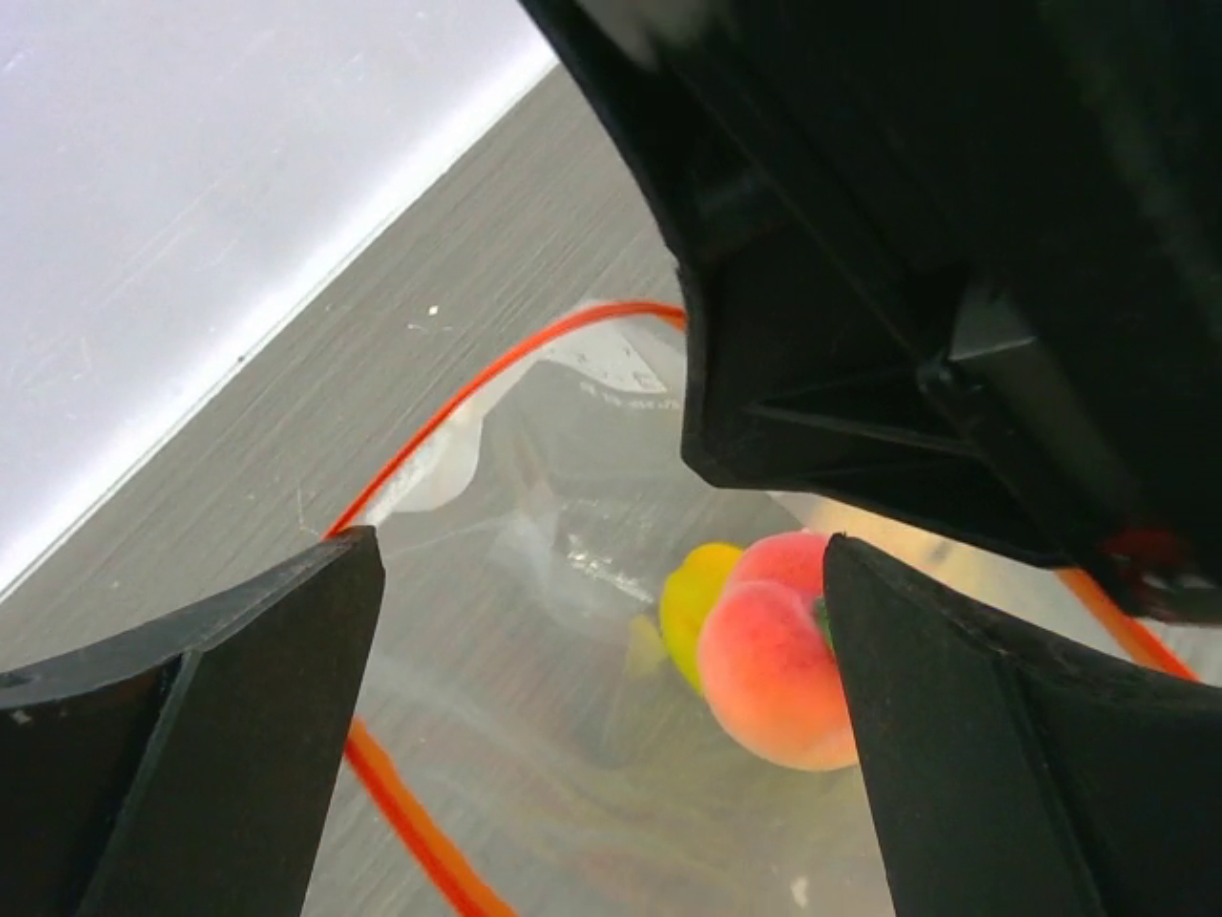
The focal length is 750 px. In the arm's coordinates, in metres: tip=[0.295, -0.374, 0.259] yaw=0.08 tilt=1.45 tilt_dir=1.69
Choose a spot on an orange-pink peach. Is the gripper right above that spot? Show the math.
Orange-pink peach: at (770, 677)
Going straight down, the gripper lands at: (743, 762)
Error right in the picture ≈ 0.023 m
Error up in the picture ≈ 0.006 m
Picture right, in the arm's axes = (cos(yaw), sin(yaw)) = (cos(0.08), sin(0.08)) = (0.997, 0.080)
Picture up, in the arm's axes = (-sin(yaw), cos(yaw)) = (-0.080, 0.997)
Move = error right · picture right + error up · picture up = 0.023 · (0.997, 0.080) + 0.006 · (-0.080, 0.997) = (0.022, 0.008) m
Target = tip + move = (0.295, -0.374) + (0.022, 0.008) = (0.317, -0.366) m
Length of the move = √(0.022² + 0.008²) = 0.023 m
Lined up (within 0.02 m)? 0.023 ≥ 0.02, so no
